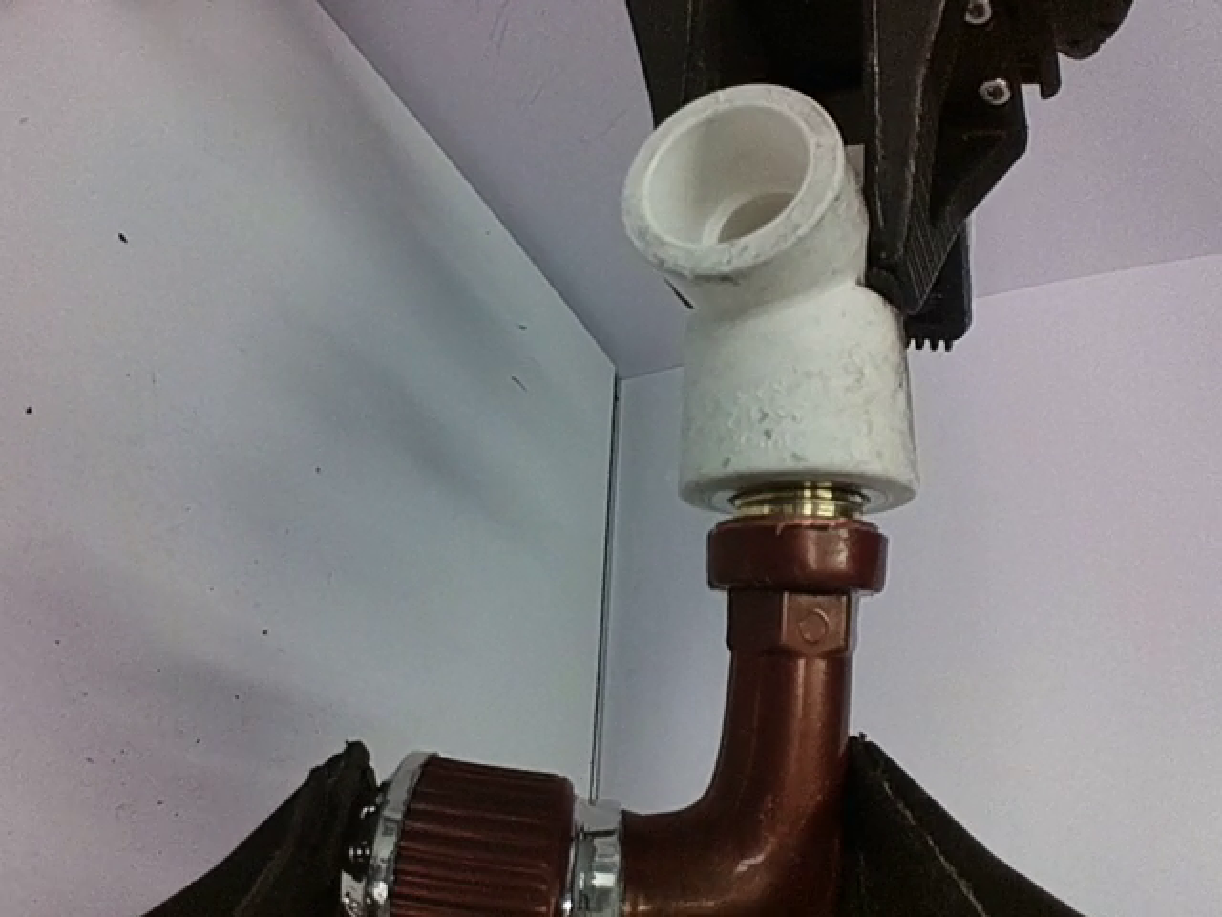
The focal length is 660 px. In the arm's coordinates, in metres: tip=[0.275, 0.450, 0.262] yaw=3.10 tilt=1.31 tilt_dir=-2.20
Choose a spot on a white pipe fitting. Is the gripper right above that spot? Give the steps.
White pipe fitting: pixel (745, 205)
Spot straight below the gripper: (44, 708)
Error right in the image ≈ -0.029 m (measured in the arm's xy plane; from this camera angle, the point appears right of the landing spot)
Error up in the image ≈ 0.079 m
Image right, in the arm's axes = (cos(yaw), sin(yaw)) = (cos(3.10), sin(3.10)) = (-0.999, 0.042)
Image up, in the arm's axes = (-sin(yaw), cos(yaw)) = (-0.042, -0.999)
Move = error right * image right + error up * image up = -0.029 * (-0.999, 0.042) + 0.079 * (-0.042, -0.999) = (0.026, -0.080) m
Target = tip + move = (0.275, 0.450) + (0.026, -0.080) = (0.301, 0.370) m
Length of the move = sqrt(0.026^2 + (-0.080)^2) = 0.084 m
Lined up (within 0.02 m)? 0.084 >= 0.02, so no
